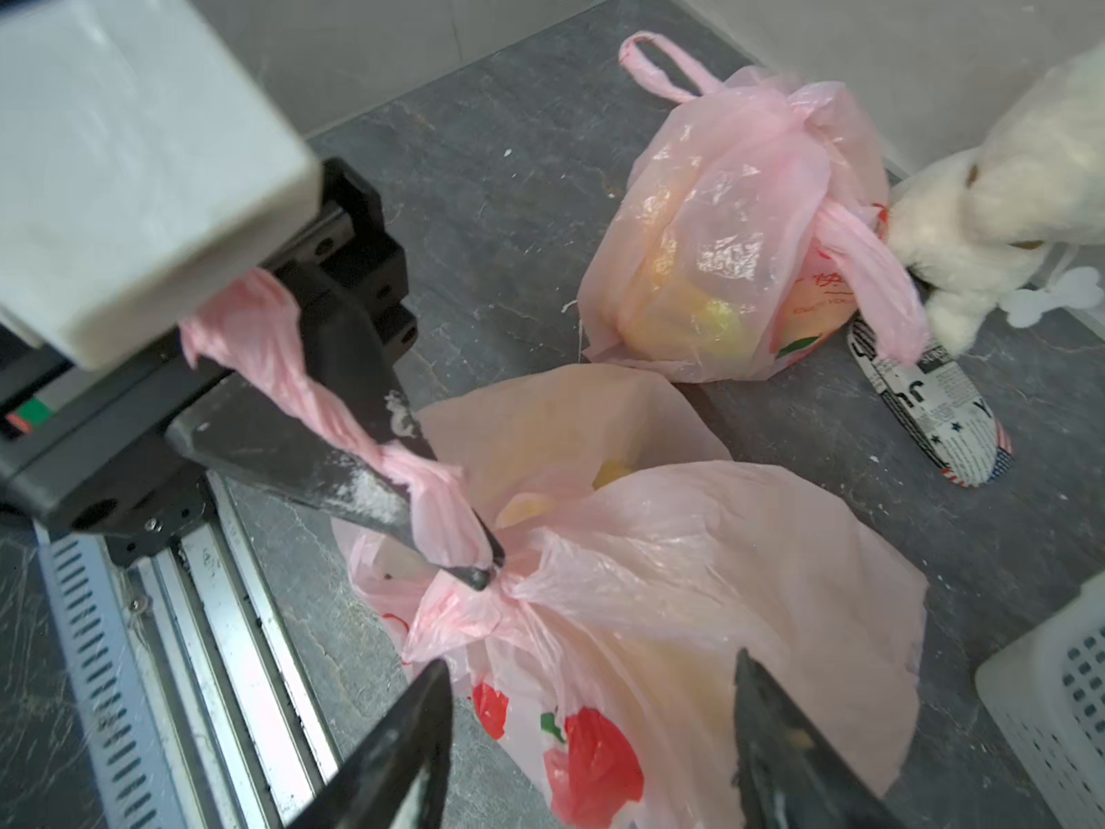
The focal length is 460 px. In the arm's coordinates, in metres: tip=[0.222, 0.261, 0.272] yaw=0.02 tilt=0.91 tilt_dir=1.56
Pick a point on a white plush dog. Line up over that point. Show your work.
White plush dog: at (1082, 170)
Going straight down, the gripper lands at: (588, 660)
Gap right in the image ≈ 0.273 m
Gap up in the image ≈ 0.236 m
Image right, in the arm's axes = (cos(yaw), sin(yaw)) = (cos(0.02), sin(0.02)) = (1.000, 0.020)
Image up, in the arm's axes = (-sin(yaw), cos(yaw)) = (-0.020, 1.000)
Move = gap right × image right + gap up × image up = 0.273 × (1.000, 0.020) + 0.236 × (-0.020, 1.000) = (0.268, 0.241) m
Goal = tip + move = (0.222, 0.261) + (0.268, 0.241) = (0.490, 0.502) m
Distance to move = √(0.268² + 0.241²) = 0.360 m
Lined up to begin with (within 0.02 m)? 0.360 ≥ 0.02, so no
